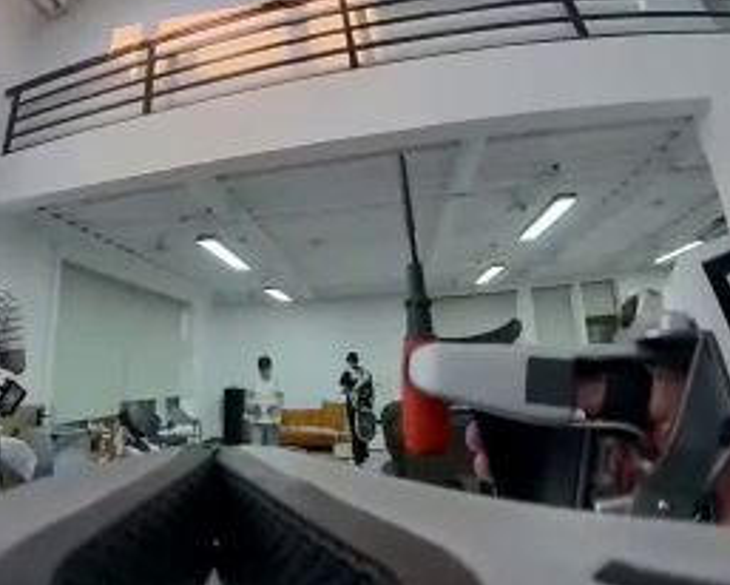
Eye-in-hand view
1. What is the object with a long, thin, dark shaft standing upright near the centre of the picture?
A screwdriver
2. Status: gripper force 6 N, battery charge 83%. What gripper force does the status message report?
The reported gripper force is 6 N.
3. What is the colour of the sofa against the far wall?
Orange-brown
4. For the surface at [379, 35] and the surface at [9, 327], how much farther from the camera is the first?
1.54 m.
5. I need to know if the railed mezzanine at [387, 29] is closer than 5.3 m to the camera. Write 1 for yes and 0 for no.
1
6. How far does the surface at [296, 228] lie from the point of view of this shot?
4.50 m.
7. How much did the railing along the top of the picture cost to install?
The photo does not show the cost of the railing, so it cannot be determined.
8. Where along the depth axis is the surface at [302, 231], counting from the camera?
4.63 m.
